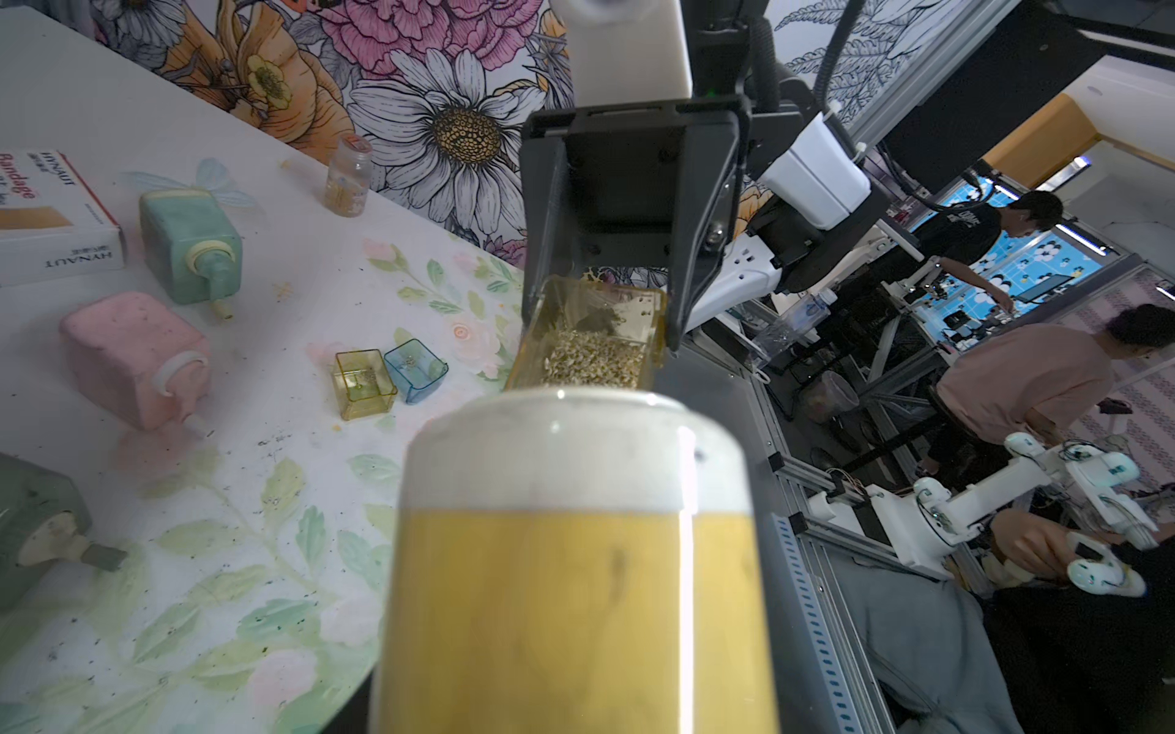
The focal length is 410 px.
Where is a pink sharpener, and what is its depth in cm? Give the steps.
Pixel: (136, 353)
Endpoints: (134, 291), (137, 427)
Size in the image = sqrt((137 - 134)^2 + (427 - 291)^2) = 136 px
Real size ≈ 9.7 cm
Distance = focal length * real size / size in the image = 410 * 9.7 / 136 = 29.2 cm
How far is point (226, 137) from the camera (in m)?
0.555
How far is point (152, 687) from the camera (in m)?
0.256
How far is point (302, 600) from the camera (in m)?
0.317
